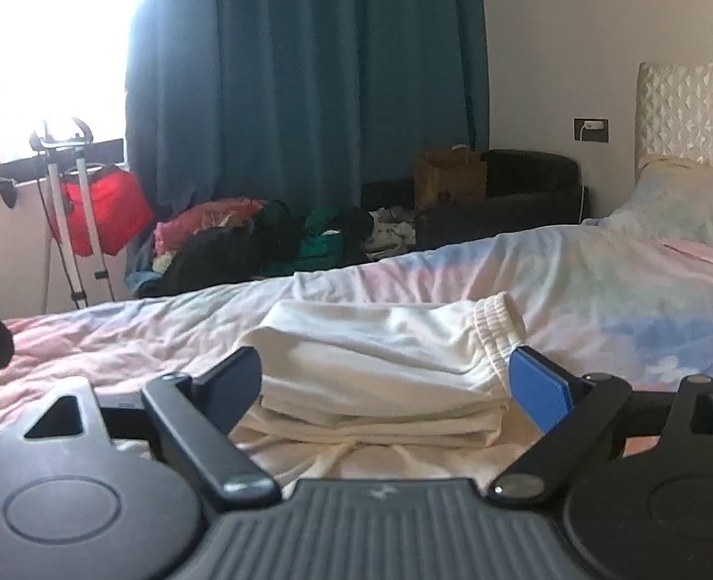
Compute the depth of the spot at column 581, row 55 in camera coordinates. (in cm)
Its depth is about 135.6 cm.
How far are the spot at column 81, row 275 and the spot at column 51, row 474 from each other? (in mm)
approx 1511 mm
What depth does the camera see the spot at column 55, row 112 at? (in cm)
Maybe 112.1 cm.
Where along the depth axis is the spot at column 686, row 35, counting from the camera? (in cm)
I'd say 93.8 cm.
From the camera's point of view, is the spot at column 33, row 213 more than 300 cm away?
Nope.
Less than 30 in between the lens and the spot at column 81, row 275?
Nope.
